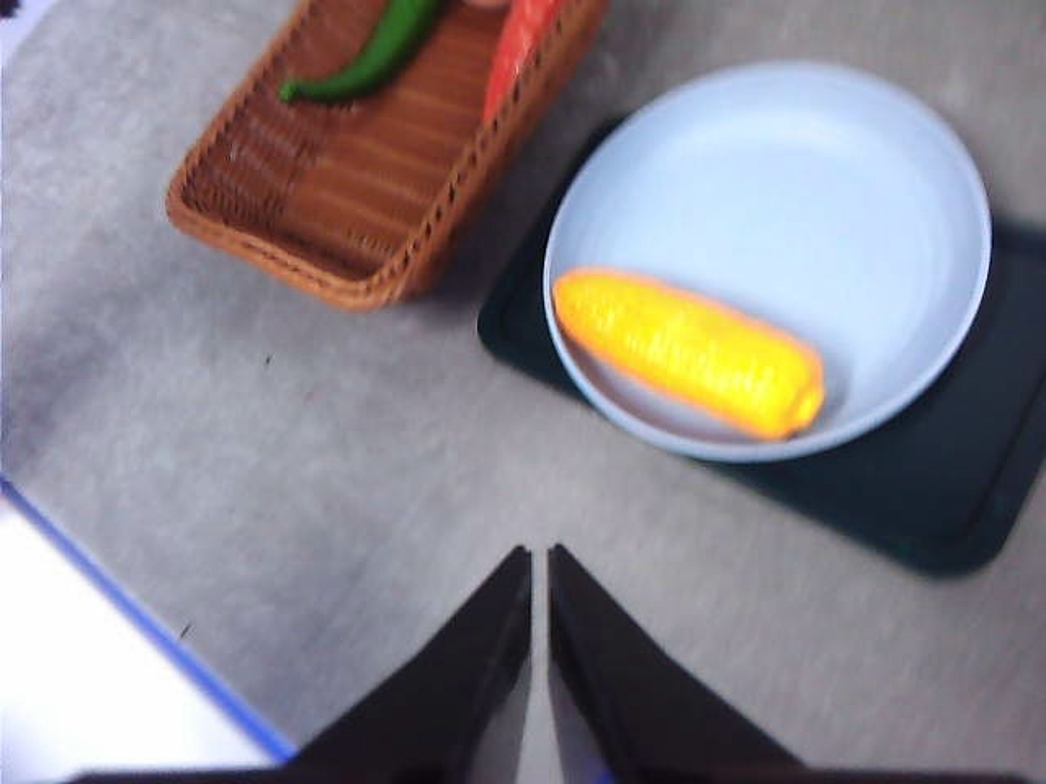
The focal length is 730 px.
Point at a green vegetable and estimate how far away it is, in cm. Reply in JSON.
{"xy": [404, 25], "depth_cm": 47.6}
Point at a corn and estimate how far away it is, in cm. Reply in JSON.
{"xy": [703, 351], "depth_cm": 31.9}
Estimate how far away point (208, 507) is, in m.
0.423
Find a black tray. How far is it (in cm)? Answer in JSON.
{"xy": [932, 489], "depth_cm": 30.7}
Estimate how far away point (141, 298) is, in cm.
50.7
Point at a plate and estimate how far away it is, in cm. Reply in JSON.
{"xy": [804, 195], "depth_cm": 37.4}
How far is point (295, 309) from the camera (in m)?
0.460
